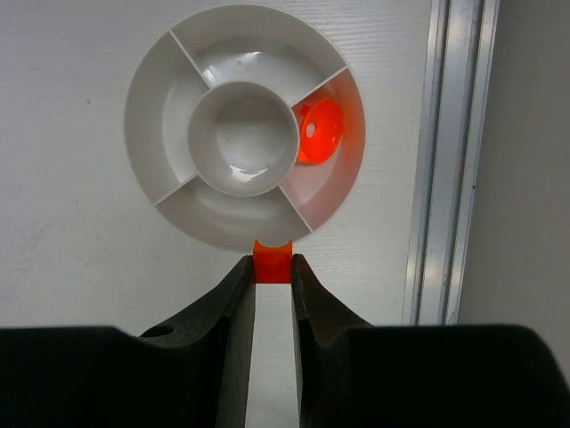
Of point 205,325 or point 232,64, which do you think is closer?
point 205,325

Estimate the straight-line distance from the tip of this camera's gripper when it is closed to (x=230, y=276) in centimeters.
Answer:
3.6

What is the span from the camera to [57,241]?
324mm

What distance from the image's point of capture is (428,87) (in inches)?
12.20

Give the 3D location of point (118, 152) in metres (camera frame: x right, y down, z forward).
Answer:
(-0.147, -0.056, 0.304)

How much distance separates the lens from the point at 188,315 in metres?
0.085

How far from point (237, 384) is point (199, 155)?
0.141 m

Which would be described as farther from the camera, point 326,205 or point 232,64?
point 232,64

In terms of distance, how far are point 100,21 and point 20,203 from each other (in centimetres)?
17.4

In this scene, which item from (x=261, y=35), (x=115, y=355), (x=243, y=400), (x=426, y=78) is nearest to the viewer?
(x=115, y=355)

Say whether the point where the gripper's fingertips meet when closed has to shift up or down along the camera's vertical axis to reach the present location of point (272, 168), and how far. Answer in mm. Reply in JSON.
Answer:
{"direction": "up", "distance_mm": 49}

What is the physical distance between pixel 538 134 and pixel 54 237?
16.74 inches

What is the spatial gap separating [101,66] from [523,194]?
366mm

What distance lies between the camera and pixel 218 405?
67 mm

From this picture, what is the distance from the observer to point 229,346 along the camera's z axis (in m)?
0.078

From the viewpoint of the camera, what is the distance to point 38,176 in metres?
0.307

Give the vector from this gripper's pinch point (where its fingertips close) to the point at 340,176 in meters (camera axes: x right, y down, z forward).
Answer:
(0.044, -0.049, 0.107)

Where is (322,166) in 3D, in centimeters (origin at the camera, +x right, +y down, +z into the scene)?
(2.9, -4.0, 28.4)

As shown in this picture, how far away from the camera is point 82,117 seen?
29.5 centimetres

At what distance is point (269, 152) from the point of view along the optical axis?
0.282 meters

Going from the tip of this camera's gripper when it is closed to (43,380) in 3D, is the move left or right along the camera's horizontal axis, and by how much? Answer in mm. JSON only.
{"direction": "left", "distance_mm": 17}

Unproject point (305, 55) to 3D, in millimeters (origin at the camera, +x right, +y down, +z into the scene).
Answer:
(13, -115, 251)

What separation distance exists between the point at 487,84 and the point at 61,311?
0.458 m

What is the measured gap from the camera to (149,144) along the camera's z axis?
233 millimetres

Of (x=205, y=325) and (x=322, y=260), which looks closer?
(x=205, y=325)

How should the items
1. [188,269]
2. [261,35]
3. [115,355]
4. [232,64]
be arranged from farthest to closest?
[188,269] → [232,64] → [261,35] → [115,355]

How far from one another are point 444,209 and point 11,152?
39.9 centimetres
